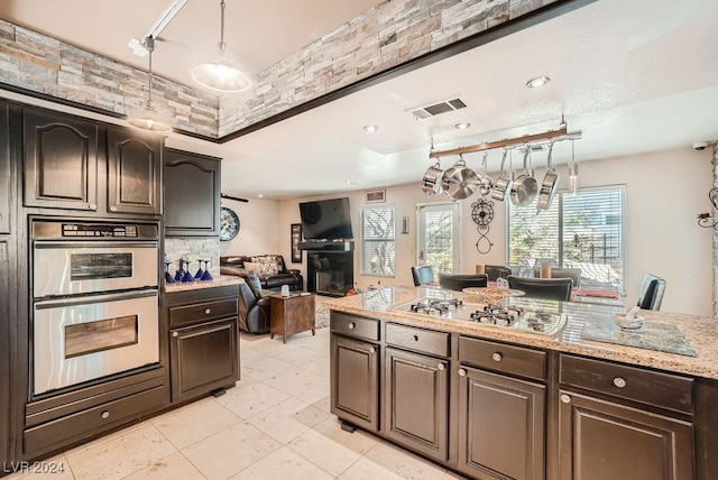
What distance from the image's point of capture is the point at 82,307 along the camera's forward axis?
2172 millimetres

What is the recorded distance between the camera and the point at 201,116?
2.79 metres

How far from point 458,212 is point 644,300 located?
11.0 ft

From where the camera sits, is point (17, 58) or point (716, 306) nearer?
point (17, 58)

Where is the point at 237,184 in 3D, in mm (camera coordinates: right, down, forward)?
(-2529, -1154, 6648)

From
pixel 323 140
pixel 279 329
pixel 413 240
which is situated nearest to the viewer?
pixel 323 140

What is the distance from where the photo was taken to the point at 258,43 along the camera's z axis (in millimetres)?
2111

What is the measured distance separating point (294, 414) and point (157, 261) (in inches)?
64.7

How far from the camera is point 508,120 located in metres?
2.45

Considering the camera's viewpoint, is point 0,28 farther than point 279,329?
No

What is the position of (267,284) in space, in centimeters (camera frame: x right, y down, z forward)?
(-213, 103, 744)

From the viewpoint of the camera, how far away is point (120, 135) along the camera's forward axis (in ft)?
7.79

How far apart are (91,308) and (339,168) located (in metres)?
3.73

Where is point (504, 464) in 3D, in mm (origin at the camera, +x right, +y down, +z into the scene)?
(762, 1180, 1679)

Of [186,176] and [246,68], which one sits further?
[186,176]

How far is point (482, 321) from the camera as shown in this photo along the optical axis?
1.84 meters

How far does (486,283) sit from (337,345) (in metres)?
1.69

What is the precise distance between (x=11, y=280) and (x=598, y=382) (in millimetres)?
3243

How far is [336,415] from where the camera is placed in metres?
2.48

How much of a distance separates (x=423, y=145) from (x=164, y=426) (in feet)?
10.7

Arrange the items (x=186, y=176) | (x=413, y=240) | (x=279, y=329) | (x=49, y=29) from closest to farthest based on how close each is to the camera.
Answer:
(x=49, y=29) → (x=186, y=176) → (x=279, y=329) → (x=413, y=240)

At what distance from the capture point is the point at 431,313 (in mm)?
2008

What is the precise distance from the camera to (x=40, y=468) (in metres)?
1.99
